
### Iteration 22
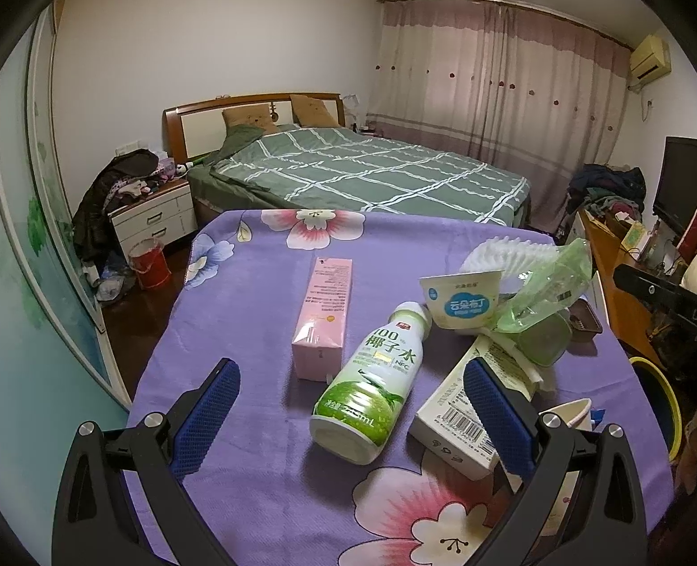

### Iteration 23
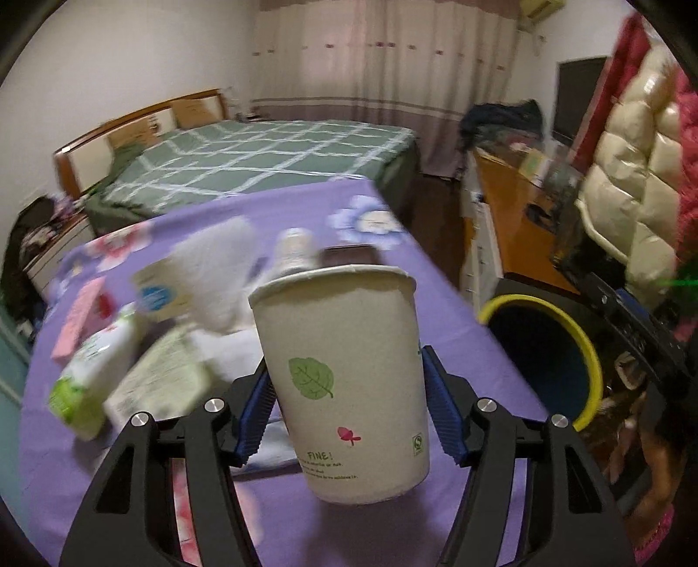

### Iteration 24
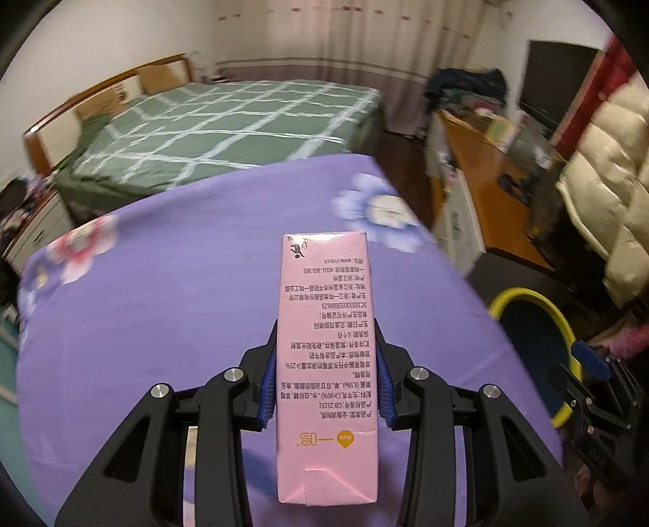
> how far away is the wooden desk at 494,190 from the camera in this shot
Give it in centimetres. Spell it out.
seventy-six centimetres
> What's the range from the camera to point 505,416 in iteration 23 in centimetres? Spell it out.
seven centimetres
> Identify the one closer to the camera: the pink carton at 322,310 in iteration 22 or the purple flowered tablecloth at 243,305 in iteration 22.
the pink carton
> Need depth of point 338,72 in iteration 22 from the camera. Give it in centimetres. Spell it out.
two hundred thirty-eight centimetres
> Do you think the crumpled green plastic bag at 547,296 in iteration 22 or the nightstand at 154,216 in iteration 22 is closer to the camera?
the crumpled green plastic bag
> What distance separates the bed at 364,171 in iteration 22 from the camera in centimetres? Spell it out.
one hundred thirty-nine centimetres
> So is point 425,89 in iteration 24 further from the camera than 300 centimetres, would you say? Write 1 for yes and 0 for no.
0
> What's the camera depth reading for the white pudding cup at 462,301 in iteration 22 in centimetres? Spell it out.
twenty-three centimetres
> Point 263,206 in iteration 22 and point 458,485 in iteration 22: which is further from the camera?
point 263,206 in iteration 22
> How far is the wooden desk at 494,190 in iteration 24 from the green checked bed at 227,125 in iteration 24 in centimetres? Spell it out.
one hundred nineteen centimetres
